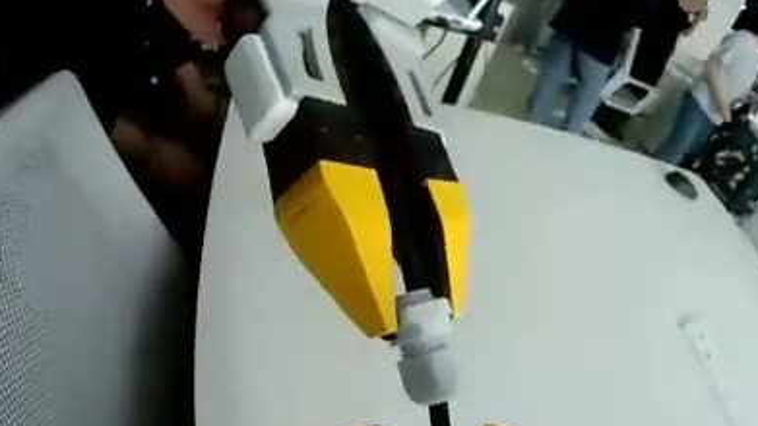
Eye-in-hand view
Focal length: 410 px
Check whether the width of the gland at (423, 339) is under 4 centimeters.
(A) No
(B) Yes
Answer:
B
